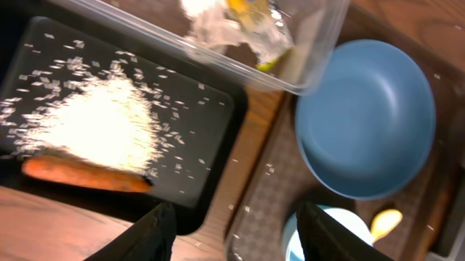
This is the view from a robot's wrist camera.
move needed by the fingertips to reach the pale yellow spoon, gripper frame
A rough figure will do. 23 cm to the right, 20 cm down, 19 cm forward.
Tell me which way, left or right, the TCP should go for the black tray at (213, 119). Left.
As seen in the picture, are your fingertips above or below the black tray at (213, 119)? Below.
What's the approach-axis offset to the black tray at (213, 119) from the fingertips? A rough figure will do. Roughly 21 cm.
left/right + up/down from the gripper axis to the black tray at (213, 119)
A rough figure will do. 3 cm to the left, 5 cm down.
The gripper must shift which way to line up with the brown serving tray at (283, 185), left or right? Right.
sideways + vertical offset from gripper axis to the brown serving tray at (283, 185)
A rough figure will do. 7 cm to the right, 14 cm down.
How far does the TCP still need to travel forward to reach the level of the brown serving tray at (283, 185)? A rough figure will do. Roughly 19 cm.
